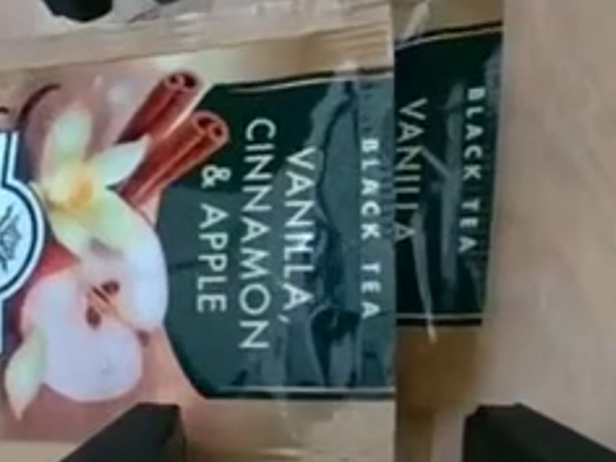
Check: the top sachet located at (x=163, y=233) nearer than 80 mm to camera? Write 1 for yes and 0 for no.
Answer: 0
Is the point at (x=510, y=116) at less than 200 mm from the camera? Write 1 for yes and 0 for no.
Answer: 1
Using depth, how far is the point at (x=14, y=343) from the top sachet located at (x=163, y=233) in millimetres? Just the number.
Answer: 29
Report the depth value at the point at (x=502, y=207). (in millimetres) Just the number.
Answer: 106
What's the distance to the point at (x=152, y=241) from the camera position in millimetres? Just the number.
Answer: 114
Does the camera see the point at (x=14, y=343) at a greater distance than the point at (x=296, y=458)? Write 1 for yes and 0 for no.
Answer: 1
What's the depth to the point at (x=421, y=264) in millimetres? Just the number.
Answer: 104
